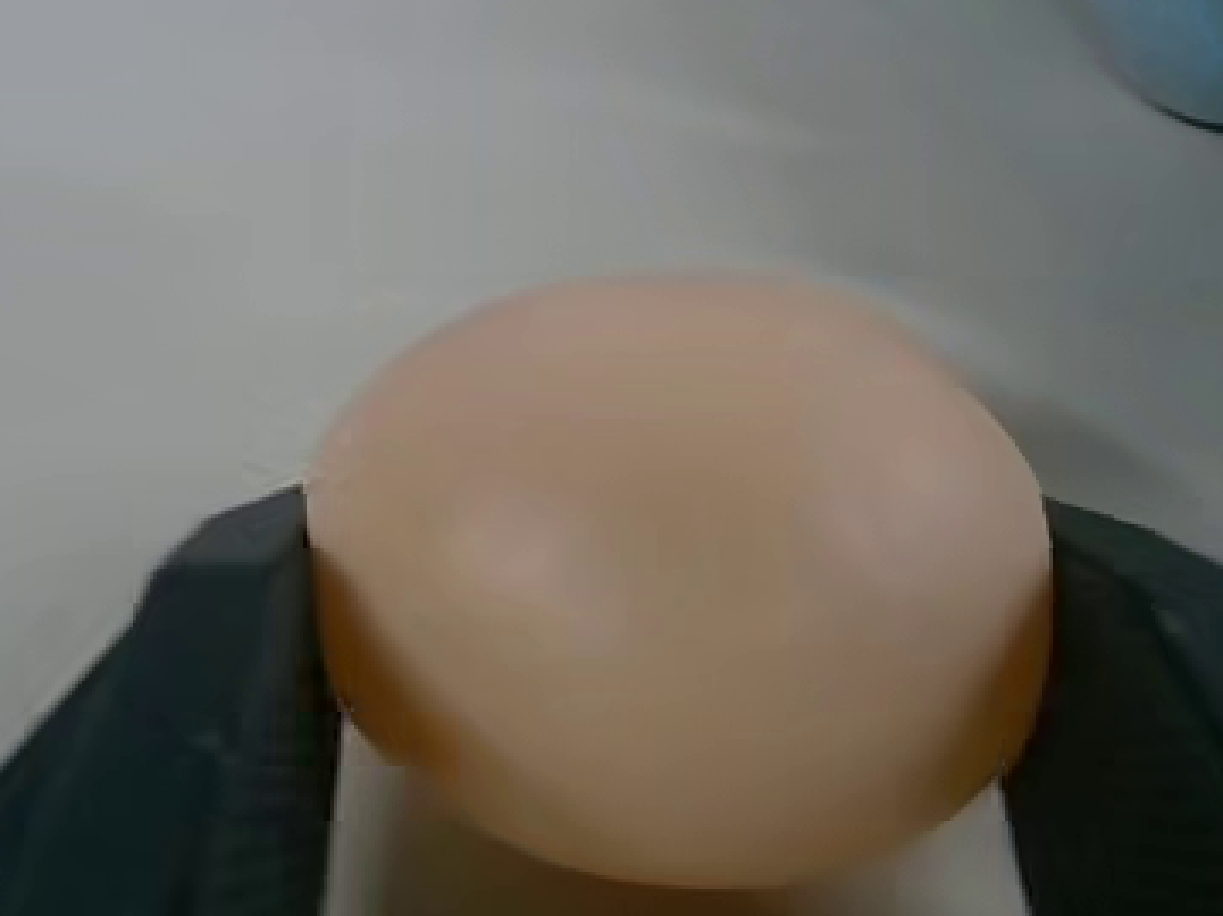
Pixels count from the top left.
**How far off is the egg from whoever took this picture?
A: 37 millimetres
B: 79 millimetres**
B

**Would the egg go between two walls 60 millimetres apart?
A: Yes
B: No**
A

